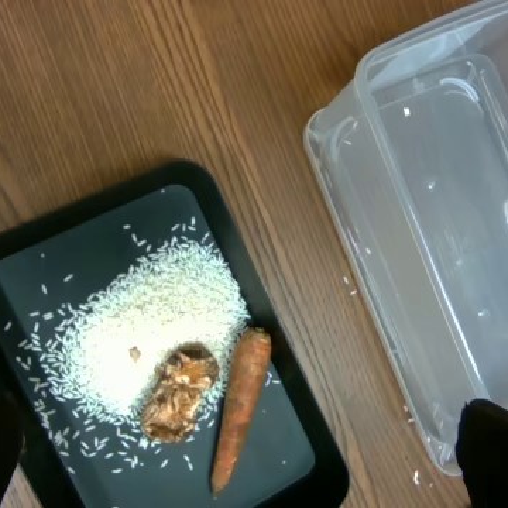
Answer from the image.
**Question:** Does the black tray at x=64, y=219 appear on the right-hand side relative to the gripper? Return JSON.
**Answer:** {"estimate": false}

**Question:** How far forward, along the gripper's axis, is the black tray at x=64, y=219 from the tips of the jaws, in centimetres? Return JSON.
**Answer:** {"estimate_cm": 22.5}

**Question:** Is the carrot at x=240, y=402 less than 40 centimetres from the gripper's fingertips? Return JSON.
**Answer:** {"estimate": true}

